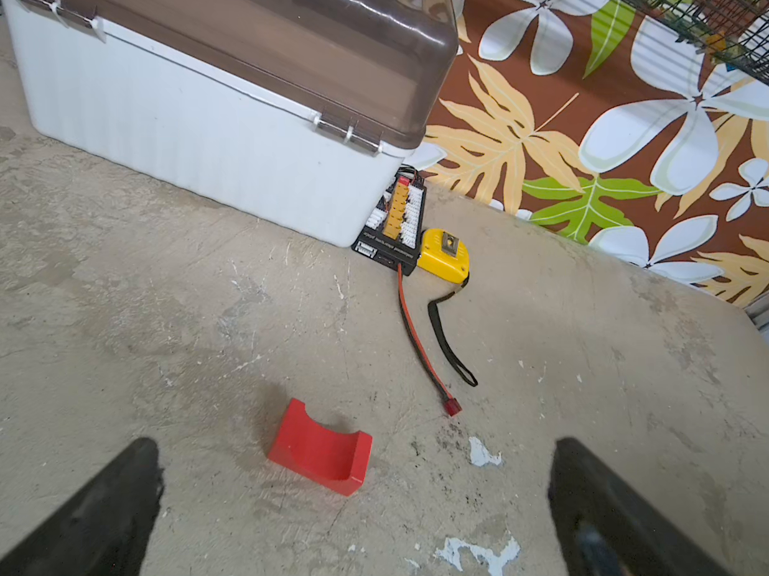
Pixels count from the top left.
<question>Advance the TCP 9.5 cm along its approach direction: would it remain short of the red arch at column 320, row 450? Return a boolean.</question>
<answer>True</answer>
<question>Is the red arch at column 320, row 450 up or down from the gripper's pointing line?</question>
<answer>Move the gripper down.</answer>
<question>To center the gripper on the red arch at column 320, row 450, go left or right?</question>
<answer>I'm going with left.</answer>
